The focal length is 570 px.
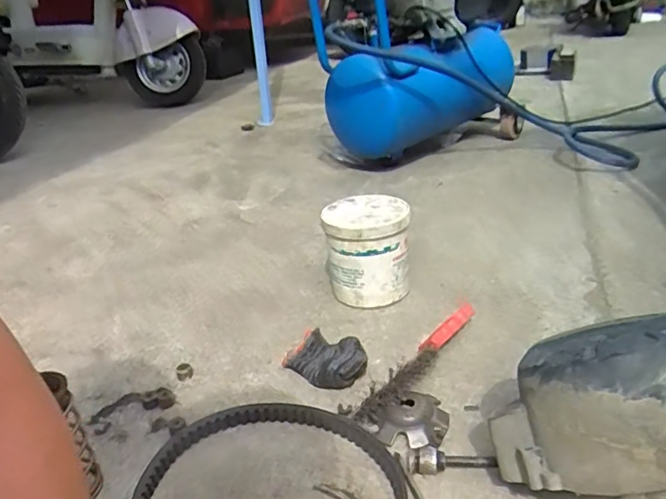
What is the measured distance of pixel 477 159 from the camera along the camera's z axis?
4.322 feet

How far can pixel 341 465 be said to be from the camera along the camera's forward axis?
0.539m

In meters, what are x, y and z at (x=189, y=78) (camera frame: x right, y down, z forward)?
(-0.479, -0.574, 1.956)

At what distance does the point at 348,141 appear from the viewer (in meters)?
1.301

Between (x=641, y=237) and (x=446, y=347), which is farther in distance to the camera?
(x=641, y=237)

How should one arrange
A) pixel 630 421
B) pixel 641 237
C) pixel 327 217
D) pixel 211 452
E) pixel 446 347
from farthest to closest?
pixel 641 237 → pixel 327 217 → pixel 446 347 → pixel 211 452 → pixel 630 421

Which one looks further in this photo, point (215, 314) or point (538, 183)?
point (538, 183)

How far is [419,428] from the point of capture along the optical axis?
55.3cm

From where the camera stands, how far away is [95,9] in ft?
6.462

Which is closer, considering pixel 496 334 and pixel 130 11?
pixel 496 334

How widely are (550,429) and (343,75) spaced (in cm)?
92.2

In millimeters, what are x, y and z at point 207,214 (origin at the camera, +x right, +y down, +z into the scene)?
(-243, -68, 1129)

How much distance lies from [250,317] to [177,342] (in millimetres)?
100

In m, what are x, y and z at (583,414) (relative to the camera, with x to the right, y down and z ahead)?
(0.176, 0.116, 0.393)

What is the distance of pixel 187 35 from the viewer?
1.955 meters

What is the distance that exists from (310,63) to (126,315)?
1754 millimetres

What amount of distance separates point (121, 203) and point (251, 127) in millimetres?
590

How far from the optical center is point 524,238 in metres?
0.943

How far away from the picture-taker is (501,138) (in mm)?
1401

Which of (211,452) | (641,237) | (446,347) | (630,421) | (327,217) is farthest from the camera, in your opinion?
(641,237)

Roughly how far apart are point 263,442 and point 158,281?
39.9 cm

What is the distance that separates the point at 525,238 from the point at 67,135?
1400mm

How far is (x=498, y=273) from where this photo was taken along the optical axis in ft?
2.748
